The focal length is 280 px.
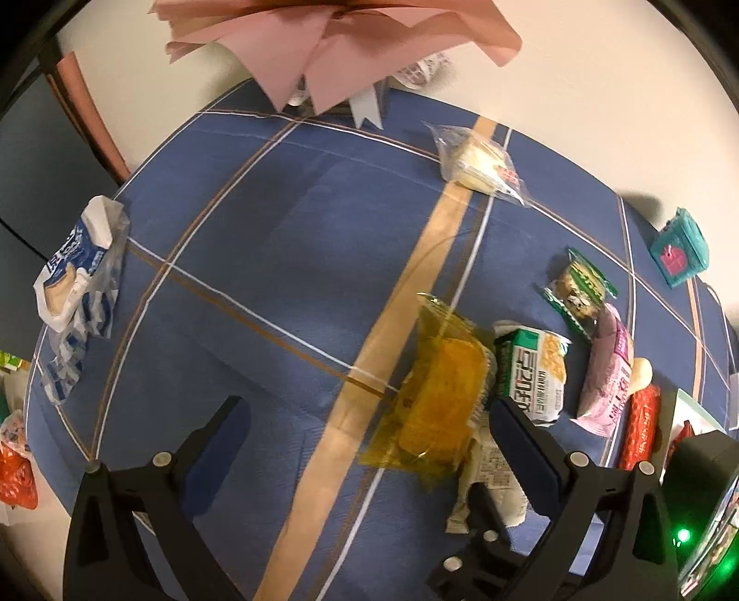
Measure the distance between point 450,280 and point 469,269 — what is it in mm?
21

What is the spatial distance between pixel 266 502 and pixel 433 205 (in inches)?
10.56

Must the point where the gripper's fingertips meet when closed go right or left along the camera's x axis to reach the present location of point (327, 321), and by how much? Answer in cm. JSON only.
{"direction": "left", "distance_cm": 2.8}

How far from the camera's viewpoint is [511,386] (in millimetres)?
158

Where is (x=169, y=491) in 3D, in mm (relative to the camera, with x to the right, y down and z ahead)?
(-50, 44, 48)

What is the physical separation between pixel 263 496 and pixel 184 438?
0.237 ft

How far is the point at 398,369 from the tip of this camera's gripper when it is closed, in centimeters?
5.8

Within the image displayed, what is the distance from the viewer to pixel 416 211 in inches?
9.03

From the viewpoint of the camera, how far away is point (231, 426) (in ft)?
0.280

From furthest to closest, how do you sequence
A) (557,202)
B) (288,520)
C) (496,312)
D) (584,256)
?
1. (557,202)
2. (584,256)
3. (496,312)
4. (288,520)

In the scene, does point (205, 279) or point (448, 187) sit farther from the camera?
point (448, 187)

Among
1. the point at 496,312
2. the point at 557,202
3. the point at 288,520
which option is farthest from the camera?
the point at 557,202

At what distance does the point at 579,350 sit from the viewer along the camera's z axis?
191 mm

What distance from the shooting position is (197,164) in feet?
0.830

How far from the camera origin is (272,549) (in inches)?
5.50

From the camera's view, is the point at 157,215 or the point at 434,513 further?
the point at 157,215

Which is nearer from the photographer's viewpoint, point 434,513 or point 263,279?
point 434,513

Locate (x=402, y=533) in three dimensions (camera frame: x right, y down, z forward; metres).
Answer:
(0.022, 0.143, 0.148)

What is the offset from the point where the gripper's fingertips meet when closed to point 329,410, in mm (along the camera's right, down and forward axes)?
(-25, 25, 45)

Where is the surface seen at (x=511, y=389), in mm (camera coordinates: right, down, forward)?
(89, 45, 157)

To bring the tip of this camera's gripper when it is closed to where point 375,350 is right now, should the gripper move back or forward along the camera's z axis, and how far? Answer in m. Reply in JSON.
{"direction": "forward", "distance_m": 0.059}

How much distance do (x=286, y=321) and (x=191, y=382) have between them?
88 millimetres

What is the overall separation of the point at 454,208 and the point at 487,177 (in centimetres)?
4.2

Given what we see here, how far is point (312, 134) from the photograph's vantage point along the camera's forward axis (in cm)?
26.6

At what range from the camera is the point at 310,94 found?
0.176 metres

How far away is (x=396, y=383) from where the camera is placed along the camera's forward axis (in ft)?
0.598

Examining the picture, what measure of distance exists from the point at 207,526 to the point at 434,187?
34.4 cm
